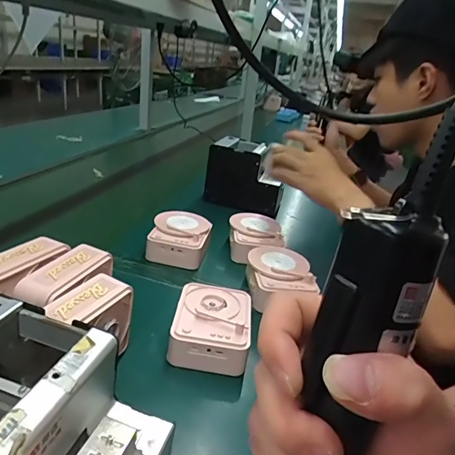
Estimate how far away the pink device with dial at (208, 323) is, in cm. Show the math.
Endpoints: (218, 286), (204, 372)
True span: about 11.4 cm
Span in the image = sqrt((218 - 204)^2 + (372 - 286)^2) = 87 px
Focal length: about 410 px
Depth = focal length * true span / span in the image = 410 * 11.4 / 87 = 53.7 cm
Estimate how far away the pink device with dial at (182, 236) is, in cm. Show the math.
Endpoints: (147, 235), (207, 247)
True span: about 11.3 cm
Span in the image = sqrt((207 - 147)^2 + (247 - 235)^2) = 61 px
Depth = focal length * true span / span in the image = 410 * 11.3 / 61 = 76.0 cm
